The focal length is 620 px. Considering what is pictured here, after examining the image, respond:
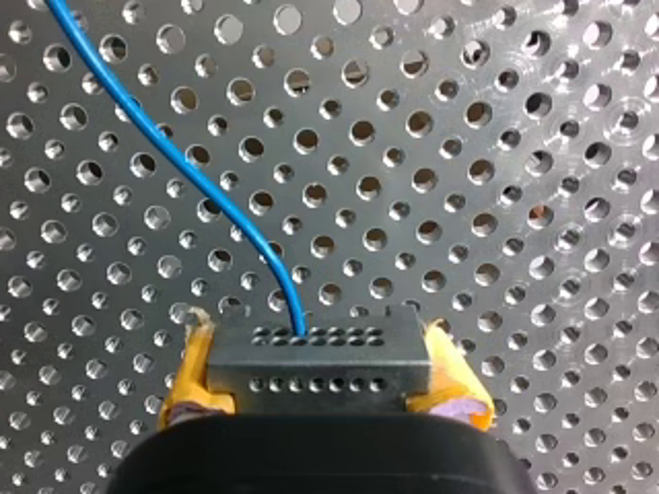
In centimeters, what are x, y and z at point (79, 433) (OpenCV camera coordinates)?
(-10.9, 8.1, 26.5)

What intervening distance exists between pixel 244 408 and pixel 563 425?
0.181 meters

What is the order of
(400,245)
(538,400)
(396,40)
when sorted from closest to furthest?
(396,40)
(400,245)
(538,400)

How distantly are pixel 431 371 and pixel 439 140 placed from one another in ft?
0.384

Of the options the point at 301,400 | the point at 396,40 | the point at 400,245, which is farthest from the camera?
the point at 400,245

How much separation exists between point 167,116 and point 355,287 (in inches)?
3.71

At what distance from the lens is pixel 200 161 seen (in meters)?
0.231

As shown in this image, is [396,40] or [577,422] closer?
[396,40]

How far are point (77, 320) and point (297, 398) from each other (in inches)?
6.05

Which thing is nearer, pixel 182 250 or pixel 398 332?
pixel 398 332

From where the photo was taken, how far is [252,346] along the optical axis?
12.9cm

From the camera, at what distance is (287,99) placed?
218 millimetres

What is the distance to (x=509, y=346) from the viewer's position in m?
0.251

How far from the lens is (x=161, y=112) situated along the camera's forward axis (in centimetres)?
21.9

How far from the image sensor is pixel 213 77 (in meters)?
0.215

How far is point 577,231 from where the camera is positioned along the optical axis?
234 millimetres

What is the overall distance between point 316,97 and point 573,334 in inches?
5.44

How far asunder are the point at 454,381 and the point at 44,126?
174 millimetres

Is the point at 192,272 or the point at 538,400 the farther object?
the point at 538,400

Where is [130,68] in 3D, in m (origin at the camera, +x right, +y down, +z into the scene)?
(-0.069, -0.061, 0.214)

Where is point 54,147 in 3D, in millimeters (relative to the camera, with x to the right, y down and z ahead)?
(-100, -36, 225)

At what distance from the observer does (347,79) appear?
21.8cm

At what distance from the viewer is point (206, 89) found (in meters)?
0.217
